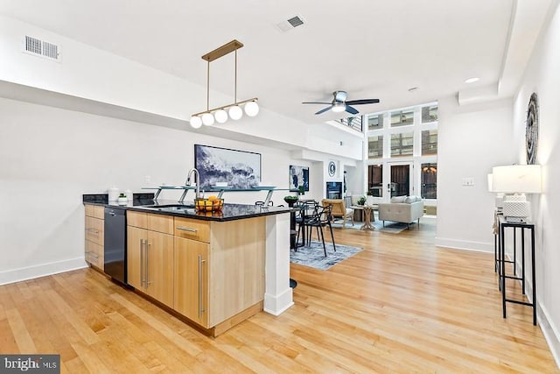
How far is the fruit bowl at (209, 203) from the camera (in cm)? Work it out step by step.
Edges: (194, 204), (224, 203)
Real size ≈ 26.0 cm
Size in pixels = √((224 − 194)² + (204 − 203)²) = 30 px
Focal length ≈ 260 px
Distance from the camera = focal length × real size ÷ size in pixels = 260 × 26.0 ÷ 30 = 225.3 cm
